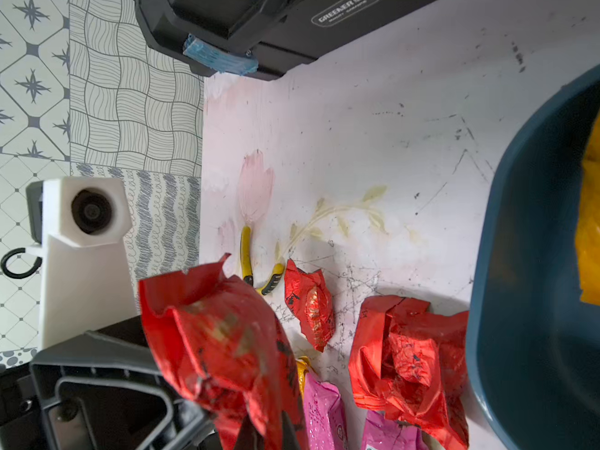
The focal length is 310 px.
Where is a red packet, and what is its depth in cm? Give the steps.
Pixel: (307, 295)
Edges: (293, 261), (326, 343)
Size in pixels = √((326 - 293)² + (343 - 261)²) = 88 px
Actual size ≈ 9.0 cm
Depth = focal length · actual size / size in pixels = 310 · 9.0 / 88 = 31.7 cm
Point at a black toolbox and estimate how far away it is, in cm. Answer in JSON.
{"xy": [334, 12], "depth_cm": 24.2}
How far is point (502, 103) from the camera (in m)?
0.20
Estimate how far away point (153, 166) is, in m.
0.68
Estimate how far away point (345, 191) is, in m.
0.32
